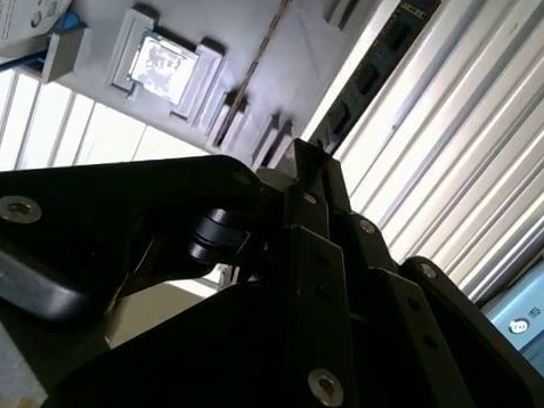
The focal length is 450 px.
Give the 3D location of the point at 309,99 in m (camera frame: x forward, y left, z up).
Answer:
(0.310, -0.026, 0.073)

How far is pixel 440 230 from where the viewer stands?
0.370 metres

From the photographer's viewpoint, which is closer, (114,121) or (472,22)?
(472,22)

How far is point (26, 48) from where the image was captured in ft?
0.840

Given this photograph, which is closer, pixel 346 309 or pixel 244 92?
pixel 346 309

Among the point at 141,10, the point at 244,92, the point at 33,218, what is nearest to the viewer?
the point at 33,218

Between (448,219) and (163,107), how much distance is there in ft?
0.786

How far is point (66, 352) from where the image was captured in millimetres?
67

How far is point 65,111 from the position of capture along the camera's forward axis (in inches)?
13.00

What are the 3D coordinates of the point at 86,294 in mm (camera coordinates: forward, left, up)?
(68, 27, -13)

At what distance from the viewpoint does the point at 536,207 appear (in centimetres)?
35.6

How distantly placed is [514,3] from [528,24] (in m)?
0.018

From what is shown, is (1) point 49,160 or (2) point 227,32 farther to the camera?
(1) point 49,160

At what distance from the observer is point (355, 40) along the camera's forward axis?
0.293 meters

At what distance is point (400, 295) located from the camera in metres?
0.090

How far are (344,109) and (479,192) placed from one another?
9.78 inches

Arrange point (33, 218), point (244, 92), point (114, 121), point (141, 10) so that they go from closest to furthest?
1. point (33, 218)
2. point (141, 10)
3. point (244, 92)
4. point (114, 121)

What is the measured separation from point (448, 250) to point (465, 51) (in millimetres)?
166

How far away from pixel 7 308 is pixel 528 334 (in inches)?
16.09

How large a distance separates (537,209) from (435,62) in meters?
0.156

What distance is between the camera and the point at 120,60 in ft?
0.966

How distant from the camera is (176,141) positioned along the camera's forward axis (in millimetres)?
338

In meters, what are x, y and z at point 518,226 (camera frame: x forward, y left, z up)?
(0.365, -0.205, -0.019)
